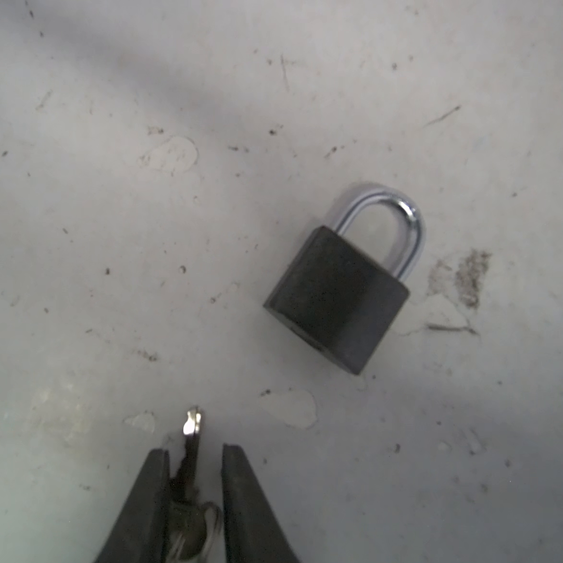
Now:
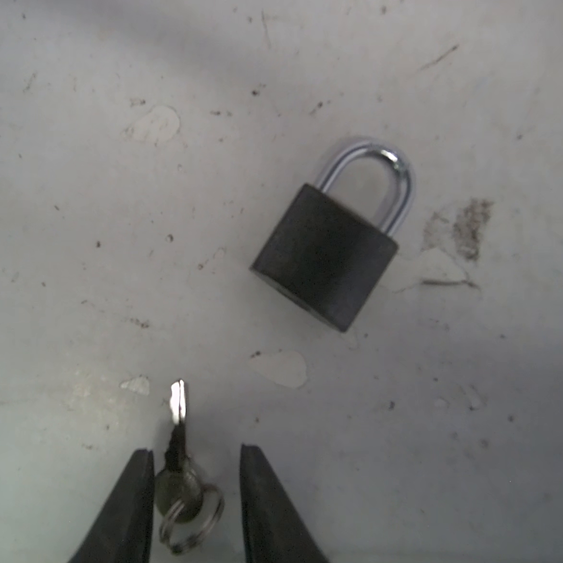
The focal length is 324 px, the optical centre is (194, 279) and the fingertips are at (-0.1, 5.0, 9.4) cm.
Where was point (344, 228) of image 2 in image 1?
[360, 272]
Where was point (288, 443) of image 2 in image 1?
[296, 485]
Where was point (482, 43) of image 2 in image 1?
[481, 106]
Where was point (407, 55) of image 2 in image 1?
[415, 110]
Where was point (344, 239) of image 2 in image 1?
[358, 282]
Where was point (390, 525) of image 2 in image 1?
out of view
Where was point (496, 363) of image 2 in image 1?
[494, 408]
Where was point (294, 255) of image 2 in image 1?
[310, 295]
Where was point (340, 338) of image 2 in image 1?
[349, 379]
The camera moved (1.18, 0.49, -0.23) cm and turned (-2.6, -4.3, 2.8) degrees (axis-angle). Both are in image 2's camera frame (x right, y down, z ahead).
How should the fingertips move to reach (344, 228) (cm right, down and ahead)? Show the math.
Same point in image 1: (360, 272)
Lens distortion: small
Corrected for the turn = (360, 272) rotated by (2.6, 4.3, -2.8) degrees = (392, 248)
Parallax in x = 392 − 344 = 48 px
Pixels from centre = 392 − 194 = 198 px
Depth = (focal length × move right − pixels from centre × move ahead) ÷ parallax = (324 × 1.18 − 198 × (-0.23)) ÷ 48 = (382.32 − (-45.54)) ÷ 48 = 427.86 ÷ 48 = 8.9 cm
Right of the camera = (x − centre x) × depth ÷ focal length = (344 − 194) × 8.9 ÷ 324 = 4.1 cm
Down from the camera = (y − centre y) × depth ÷ focal length = (228 − 279) × 8.9 ÷ 324 = -1.4 cm
Offset = (right, down, depth) − fingertips = (4.1, -1.4, 8.9) − (-0.1, 5.0, 9.4) = (4.2, -6.4, -0.5) cm
Is that point where the fingertips would close? no
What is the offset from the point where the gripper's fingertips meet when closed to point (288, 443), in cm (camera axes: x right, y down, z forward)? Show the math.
Same point in image 1: (296, 485)
Lens distortion: small
Corrected for the turn = (296, 485) rotated by (2.6, 4.3, -2.8) degrees = (330, 464)
Parallax in x = 330 − 288 = 42 px
Pixels from centre = 330 − 194 = 136 px
Depth = (focal length × move right − pixels from centre × move ahead) ÷ parallax = (324 × 1.18 − 136 × (-0.23)) ÷ 42 = (382.32 − (-31.28)) ÷ 42 = 413.6 ÷ 42 = 9.8 cm
Right of the camera ≈ 2.9 cm
Down from the camera ≈ 4.7 cm
Offset = (right, down, depth) − fingertips = (2.9, 4.7, 9.8) − (-0.1, 5.0, 9.4) = (3.0, -0.3, 0.4) cm
Is that point where the fingertips would close? maybe
